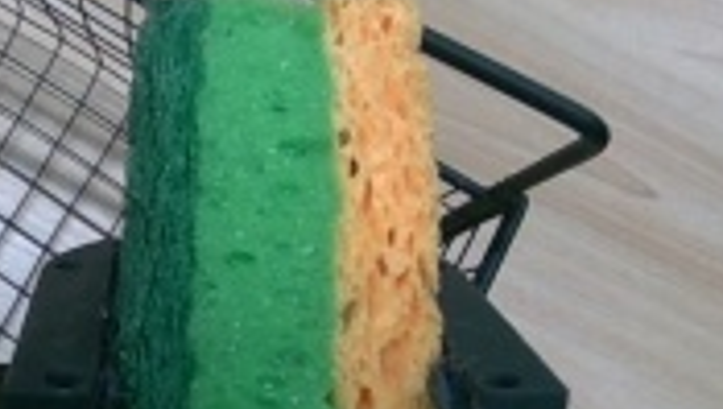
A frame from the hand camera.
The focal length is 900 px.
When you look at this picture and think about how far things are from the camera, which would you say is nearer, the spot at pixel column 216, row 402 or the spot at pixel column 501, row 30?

Of the spot at pixel column 216, row 402 and the spot at pixel column 501, row 30, the camera is closer to the spot at pixel column 216, row 402.

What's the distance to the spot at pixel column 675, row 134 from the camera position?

Along the camera's viewing axis, the spot at pixel column 675, row 134 is 28.6 cm out.

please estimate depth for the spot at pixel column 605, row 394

The spot at pixel column 605, row 394 sits 25.8 cm from the camera.

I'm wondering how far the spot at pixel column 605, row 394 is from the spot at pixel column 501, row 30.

From the spot at pixel column 501, row 30 to the spot at pixel column 605, row 394 it is 10.7 cm.

